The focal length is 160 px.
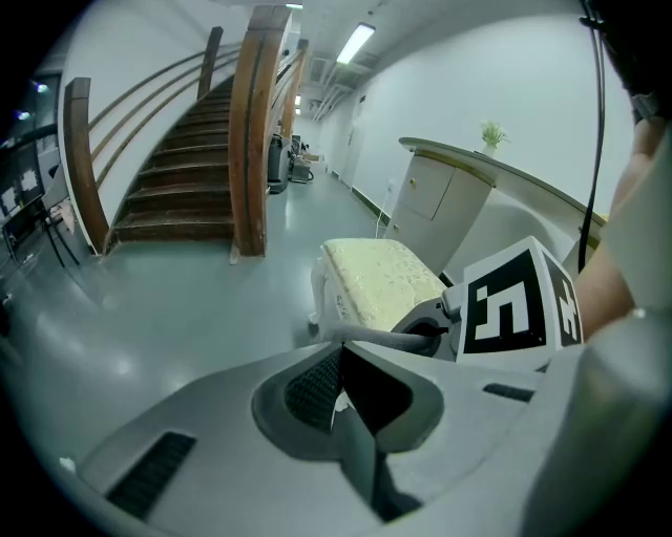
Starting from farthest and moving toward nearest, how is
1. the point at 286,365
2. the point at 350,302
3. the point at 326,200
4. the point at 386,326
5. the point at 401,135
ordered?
the point at 326,200 > the point at 401,135 > the point at 350,302 > the point at 386,326 > the point at 286,365

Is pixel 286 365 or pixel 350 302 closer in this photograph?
pixel 286 365

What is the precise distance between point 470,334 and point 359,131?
134.19 inches

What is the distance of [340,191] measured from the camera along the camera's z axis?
257.0 cm

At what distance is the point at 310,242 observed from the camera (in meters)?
1.15

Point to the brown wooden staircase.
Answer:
(201, 136)

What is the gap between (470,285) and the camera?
94 mm

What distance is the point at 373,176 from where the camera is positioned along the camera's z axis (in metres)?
2.01

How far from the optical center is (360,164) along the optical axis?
2.38 meters

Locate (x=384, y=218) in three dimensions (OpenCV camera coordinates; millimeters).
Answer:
(532, -551, 1773)

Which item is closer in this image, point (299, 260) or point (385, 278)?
point (385, 278)

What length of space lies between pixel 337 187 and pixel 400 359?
3.14 metres

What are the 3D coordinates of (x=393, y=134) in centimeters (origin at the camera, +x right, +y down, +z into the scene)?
(64.2, -156.5, 151.6)

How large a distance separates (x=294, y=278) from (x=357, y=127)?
3203 mm

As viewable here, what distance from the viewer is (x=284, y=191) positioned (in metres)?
2.00

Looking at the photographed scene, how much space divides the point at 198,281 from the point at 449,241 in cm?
124.8

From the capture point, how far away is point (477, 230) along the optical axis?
31.22 inches

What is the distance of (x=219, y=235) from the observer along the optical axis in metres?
0.90
